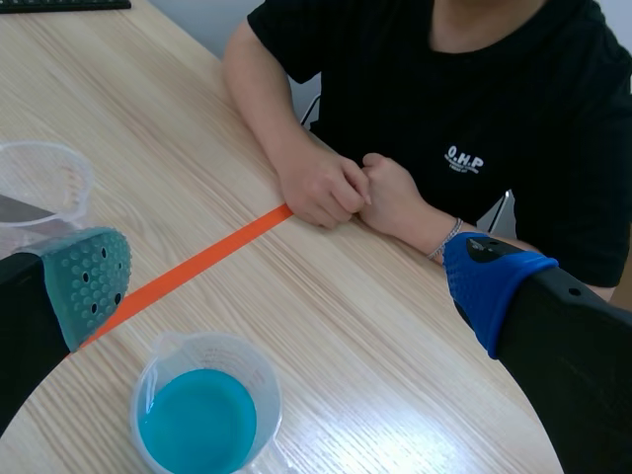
Camera-to-spot at <359, 203> range?
457 millimeters.
Which object, the spot at <335, 181> or the spot at <24, 275>, has more distance to the camera?
The spot at <335, 181>.
the spot at <26, 313> or the spot at <519, 29> nearer to camera
The spot at <26, 313>.
How far away from the viewer does the spot at <557, 389> sit?
75 millimeters.
